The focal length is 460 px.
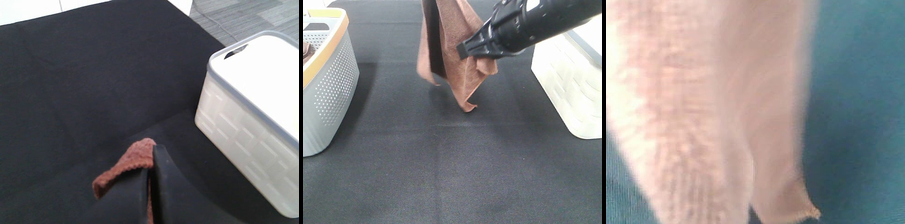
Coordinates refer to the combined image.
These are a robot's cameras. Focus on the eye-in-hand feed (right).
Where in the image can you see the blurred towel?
(658, 85)

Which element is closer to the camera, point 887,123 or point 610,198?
point 610,198

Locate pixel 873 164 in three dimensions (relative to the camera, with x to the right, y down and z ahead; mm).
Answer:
(94, 43, 384)

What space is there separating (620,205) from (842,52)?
23.9 centimetres

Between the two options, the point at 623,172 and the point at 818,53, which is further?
the point at 818,53

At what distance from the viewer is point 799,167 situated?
37.8 cm

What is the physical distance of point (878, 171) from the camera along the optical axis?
0.382m

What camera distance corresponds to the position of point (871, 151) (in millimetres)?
389

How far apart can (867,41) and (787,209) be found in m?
0.181

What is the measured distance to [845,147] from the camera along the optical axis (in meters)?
0.389

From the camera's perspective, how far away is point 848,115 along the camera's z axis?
403mm

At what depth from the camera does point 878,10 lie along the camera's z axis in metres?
0.458

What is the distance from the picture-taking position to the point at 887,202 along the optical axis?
370mm

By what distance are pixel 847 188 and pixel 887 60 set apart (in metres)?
0.131

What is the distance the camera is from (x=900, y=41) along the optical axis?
44.2cm

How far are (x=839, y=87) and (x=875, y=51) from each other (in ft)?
0.174

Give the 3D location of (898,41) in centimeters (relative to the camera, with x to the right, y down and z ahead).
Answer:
(13.1, -6.5, 44.2)
